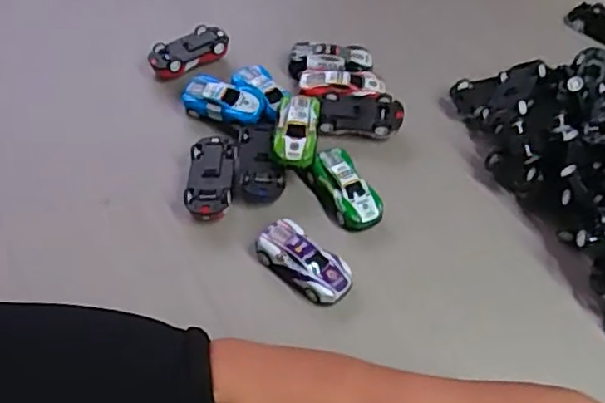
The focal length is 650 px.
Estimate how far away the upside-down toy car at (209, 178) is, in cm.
44.7
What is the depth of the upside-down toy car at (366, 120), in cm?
47.3
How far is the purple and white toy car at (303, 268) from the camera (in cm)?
40.5
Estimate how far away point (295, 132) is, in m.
0.44
